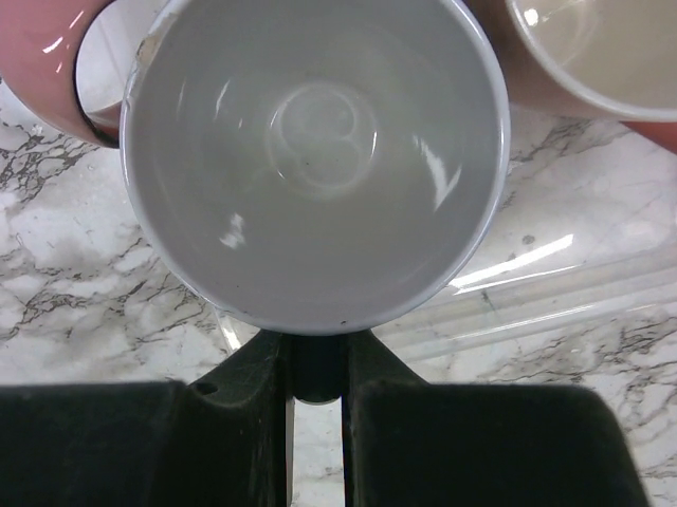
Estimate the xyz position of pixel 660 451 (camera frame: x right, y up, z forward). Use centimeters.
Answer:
(18.3, -11.2, 23.5)

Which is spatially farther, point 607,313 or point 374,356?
point 607,313

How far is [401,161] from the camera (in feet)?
0.346

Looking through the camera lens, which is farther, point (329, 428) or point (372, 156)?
point (329, 428)

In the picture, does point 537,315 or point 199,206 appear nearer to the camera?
point 199,206

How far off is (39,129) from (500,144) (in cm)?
21.6

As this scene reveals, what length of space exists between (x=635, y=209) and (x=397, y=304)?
169 millimetres

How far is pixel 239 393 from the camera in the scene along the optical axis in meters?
0.071

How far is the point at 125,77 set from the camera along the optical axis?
0.189 m

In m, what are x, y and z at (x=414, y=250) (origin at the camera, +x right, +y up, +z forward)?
(0.017, 0.001, 0.096)

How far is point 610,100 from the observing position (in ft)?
0.287

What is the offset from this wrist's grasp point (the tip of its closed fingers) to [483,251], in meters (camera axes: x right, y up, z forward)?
(0.076, 0.022, 0.057)

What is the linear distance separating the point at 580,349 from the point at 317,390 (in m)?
0.171

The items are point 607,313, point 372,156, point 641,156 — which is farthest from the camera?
point 607,313

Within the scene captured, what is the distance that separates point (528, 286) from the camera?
0.210 m

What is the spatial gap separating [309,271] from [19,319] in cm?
21.8

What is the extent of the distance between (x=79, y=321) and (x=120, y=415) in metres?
0.236

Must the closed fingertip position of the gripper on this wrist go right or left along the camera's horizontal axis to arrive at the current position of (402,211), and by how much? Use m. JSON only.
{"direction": "right", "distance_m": 0.021}

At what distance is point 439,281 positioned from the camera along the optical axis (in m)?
0.087

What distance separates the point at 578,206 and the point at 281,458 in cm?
18.2

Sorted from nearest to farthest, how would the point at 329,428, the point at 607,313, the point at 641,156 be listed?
1. the point at 641,156
2. the point at 607,313
3. the point at 329,428

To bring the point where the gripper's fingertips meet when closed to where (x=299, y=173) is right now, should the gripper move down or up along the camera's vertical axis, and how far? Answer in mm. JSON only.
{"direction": "up", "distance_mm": 42}

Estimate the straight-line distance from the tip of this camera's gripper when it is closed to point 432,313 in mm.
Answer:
87

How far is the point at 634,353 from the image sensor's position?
0.715 feet

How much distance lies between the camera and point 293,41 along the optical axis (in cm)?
9.2

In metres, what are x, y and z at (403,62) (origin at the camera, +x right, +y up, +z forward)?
(0.014, 0.043, 0.092)

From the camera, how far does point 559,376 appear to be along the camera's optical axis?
0.225 m
